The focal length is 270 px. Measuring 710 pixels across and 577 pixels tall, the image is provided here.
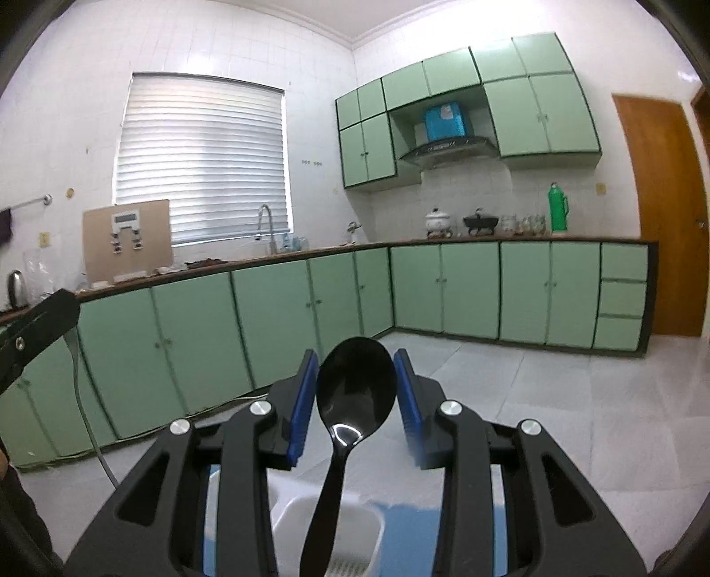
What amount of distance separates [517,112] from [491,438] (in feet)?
6.943

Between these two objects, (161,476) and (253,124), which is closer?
(161,476)

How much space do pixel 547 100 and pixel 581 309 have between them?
1.424 metres

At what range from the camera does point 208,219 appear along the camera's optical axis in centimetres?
168.4

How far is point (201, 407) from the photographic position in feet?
3.876

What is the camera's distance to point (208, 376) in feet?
4.001

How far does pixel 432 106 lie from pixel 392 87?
1.331ft

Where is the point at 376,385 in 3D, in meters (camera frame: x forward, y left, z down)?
(0.113, -0.009, 0.041)

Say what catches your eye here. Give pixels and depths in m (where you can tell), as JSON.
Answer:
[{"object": "black plastic spoon", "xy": [355, 391], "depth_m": 0.112}, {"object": "blue mat", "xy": [411, 539]}]

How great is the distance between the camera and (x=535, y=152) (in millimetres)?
1366

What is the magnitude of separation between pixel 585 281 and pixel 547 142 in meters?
0.945

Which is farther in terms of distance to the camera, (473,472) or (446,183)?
(446,183)

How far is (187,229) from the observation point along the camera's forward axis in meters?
1.576

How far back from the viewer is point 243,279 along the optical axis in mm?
1359

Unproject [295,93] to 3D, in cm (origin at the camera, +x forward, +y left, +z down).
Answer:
(207.0, 57.7, -189.5)

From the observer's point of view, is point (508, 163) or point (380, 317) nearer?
point (508, 163)

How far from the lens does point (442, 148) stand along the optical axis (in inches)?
71.37

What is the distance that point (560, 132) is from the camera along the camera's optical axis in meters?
1.185
